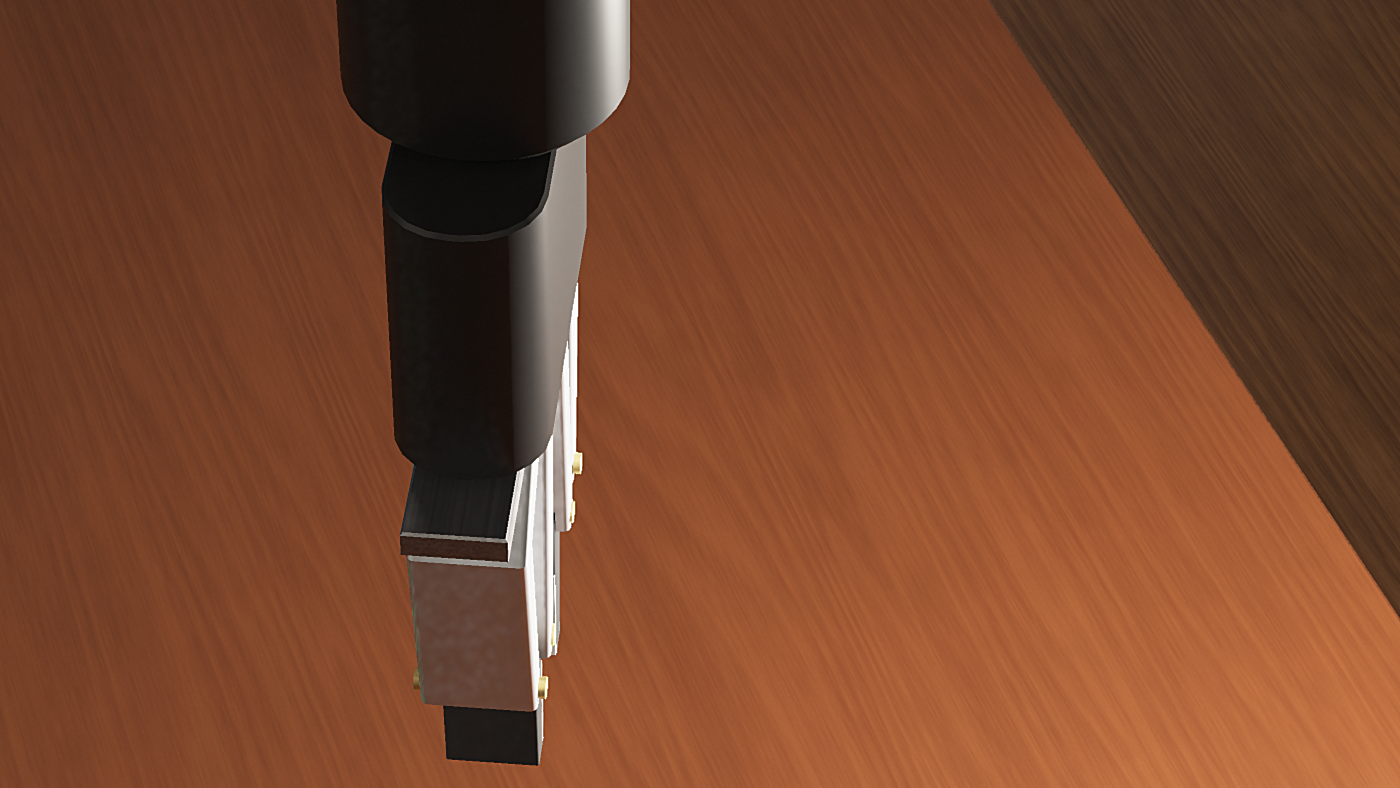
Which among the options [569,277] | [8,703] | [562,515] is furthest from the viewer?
[8,703]

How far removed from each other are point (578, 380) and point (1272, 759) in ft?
0.986

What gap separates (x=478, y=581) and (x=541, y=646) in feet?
0.157

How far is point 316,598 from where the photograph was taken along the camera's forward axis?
141.3 cm

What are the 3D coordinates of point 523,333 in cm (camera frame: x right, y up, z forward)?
(-3.2, 1.1, 74.9)

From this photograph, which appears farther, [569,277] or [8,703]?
[8,703]

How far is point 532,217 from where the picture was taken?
28.90 inches

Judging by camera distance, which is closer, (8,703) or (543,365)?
(543,365)

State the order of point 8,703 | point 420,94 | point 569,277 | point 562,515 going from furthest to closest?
point 8,703 → point 562,515 → point 569,277 → point 420,94

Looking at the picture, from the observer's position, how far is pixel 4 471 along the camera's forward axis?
57.45 inches

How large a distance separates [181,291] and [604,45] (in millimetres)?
816

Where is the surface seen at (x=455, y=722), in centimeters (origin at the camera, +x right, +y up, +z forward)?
(-5.1, -6.8, 85.0)

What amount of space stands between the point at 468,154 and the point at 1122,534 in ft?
2.407

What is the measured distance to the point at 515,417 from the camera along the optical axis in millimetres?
761

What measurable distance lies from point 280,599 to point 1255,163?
1.479m

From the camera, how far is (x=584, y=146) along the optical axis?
807mm

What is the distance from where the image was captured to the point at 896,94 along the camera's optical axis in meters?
1.629

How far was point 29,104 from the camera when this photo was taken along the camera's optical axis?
5.308 ft

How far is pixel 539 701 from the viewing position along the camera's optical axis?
0.849 m

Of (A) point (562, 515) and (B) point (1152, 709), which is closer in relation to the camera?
(A) point (562, 515)

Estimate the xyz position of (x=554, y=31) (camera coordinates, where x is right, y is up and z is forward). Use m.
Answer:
(-0.026, 0.064, 0.725)

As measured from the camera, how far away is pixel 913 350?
1514 millimetres

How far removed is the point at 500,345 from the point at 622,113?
34.51 inches
